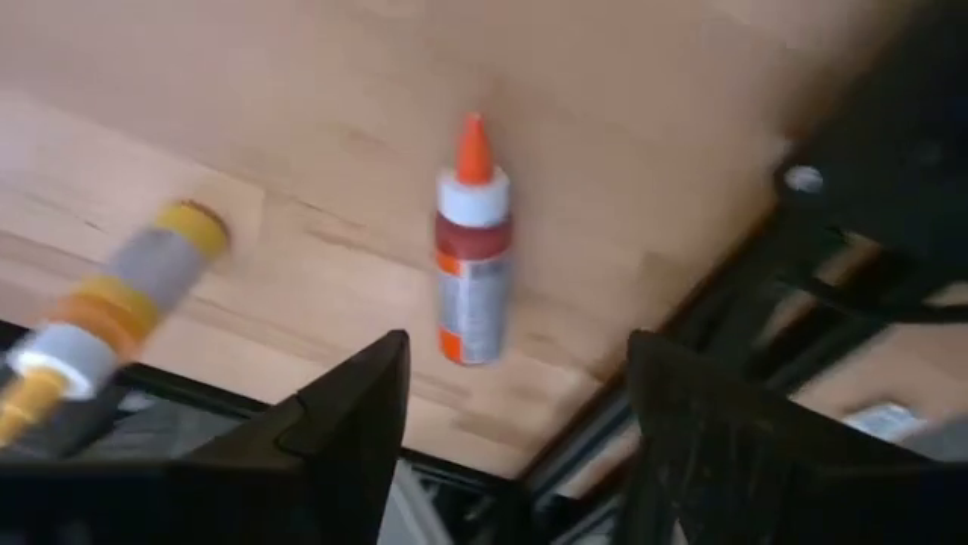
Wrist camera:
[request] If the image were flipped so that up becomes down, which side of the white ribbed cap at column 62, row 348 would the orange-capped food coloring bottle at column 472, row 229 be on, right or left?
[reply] Right
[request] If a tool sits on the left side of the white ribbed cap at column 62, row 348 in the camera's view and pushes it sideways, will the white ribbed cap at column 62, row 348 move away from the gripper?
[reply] No
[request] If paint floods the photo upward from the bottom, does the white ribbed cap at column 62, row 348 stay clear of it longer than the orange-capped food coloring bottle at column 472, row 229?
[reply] No
